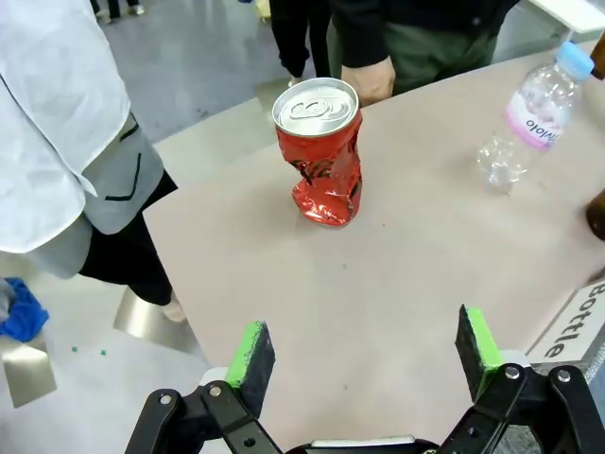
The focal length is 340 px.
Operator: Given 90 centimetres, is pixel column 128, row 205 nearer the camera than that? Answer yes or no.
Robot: Yes
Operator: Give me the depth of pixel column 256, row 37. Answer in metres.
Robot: 1.957 metres
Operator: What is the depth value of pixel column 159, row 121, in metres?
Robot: 1.596 metres
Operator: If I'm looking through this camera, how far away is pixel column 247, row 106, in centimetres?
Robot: 161.3 centimetres
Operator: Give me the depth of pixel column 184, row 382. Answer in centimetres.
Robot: 103.5 centimetres
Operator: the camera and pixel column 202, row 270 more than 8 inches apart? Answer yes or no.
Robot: Yes
